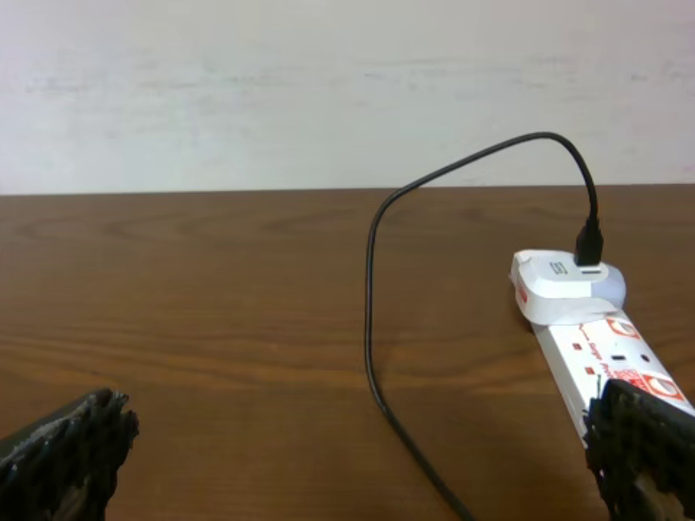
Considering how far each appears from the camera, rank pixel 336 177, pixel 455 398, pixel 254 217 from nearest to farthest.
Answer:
pixel 455 398 → pixel 254 217 → pixel 336 177

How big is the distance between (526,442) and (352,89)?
0.414 meters

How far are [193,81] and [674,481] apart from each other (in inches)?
22.88

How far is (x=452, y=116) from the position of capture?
21.54 inches

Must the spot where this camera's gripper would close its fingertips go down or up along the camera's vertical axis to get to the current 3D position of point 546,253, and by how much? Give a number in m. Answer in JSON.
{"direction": "up", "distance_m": 0.039}

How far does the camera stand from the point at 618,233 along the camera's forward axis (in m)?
0.464

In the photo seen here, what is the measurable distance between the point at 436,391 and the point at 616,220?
311 mm

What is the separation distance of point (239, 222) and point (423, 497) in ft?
1.258

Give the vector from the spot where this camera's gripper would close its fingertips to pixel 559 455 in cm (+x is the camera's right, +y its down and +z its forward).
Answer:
(12.1, 7.6, 17.1)

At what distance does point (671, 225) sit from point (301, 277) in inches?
14.75

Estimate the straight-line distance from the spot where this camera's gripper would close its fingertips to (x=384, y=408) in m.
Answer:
0.216

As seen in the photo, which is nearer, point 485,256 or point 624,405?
point 624,405

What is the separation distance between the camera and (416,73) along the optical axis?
524 millimetres

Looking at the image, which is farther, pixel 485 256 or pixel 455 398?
pixel 485 256

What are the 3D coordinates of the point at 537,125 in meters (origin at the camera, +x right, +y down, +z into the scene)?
(0.224, -0.159, 0.550)

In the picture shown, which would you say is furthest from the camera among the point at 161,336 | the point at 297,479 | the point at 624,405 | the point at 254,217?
the point at 254,217

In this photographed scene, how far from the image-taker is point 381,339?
35.9 cm

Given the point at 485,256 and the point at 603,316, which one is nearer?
the point at 603,316

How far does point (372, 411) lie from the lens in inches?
11.85

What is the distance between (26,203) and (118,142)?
0.175 meters

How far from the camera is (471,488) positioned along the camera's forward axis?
0.832ft

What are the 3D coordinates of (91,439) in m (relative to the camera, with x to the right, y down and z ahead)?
(-0.044, 0.031, 0.080)

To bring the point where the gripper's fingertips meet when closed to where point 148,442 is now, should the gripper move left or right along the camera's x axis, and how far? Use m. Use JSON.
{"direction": "left", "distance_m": 0.124}

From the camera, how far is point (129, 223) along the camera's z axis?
0.567 metres

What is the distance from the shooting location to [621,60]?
50.7 cm

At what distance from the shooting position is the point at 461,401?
0.304 m

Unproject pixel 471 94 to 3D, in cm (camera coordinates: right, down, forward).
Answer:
(14.1, -18.9, 53.3)
